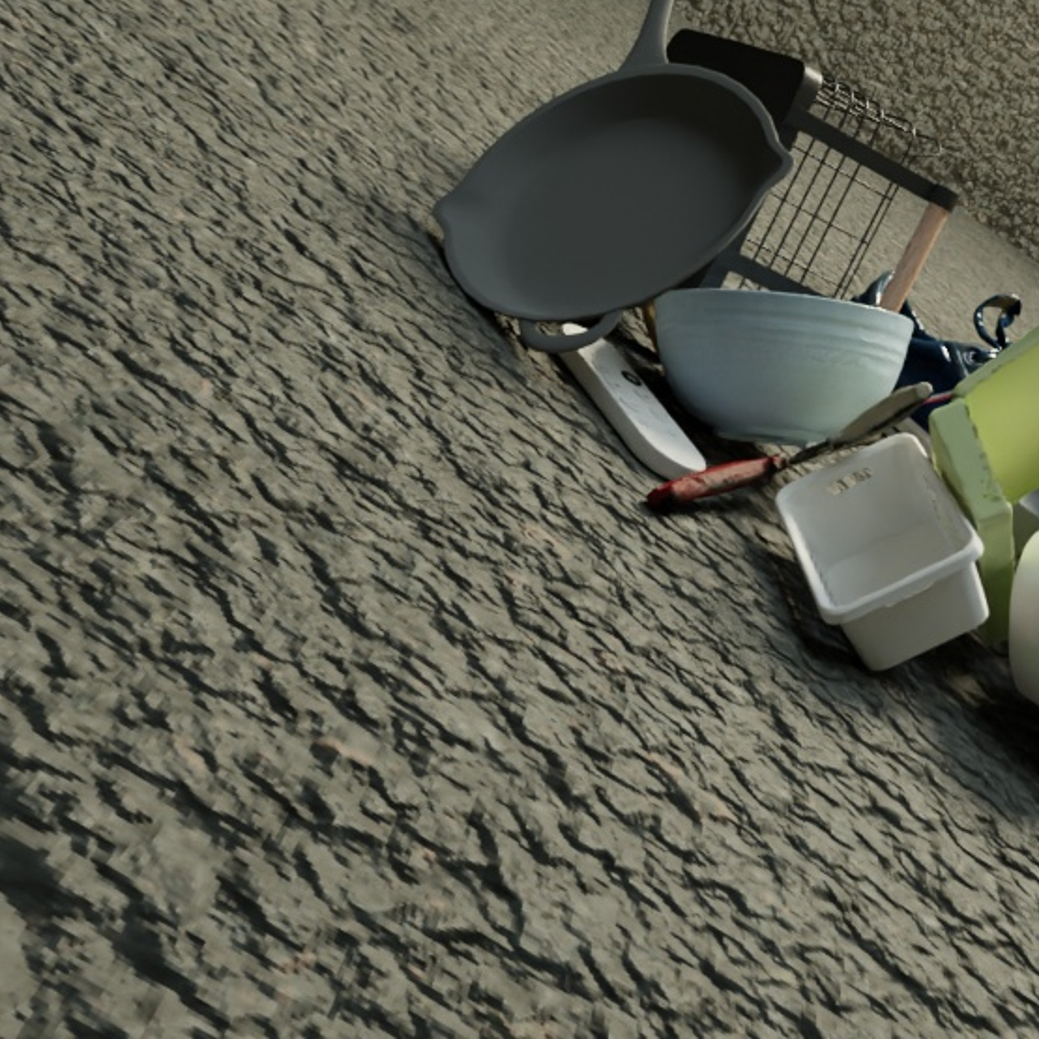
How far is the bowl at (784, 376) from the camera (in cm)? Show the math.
Opposite edges: (654, 329), (908, 348)
True size: about 14.5 cm
Apparent size = sqrt((908 - 654)^2 + (348 - 329)^2) = 255 px
Focal length: about 1720 px
Depth = focal length * true size / apparent size = 1720 * 14.5 / 255 = 97.8 cm
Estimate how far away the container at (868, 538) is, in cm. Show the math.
Opposite edges: (843, 456), (932, 649)
True size: about 10.4 cm
Apparent size = sqrt((932 - 843)^2 + (649 - 456)^2) = 213 px
Depth = focal length * true size / apparent size = 1720 * 10.4 / 213 = 84.0 cm
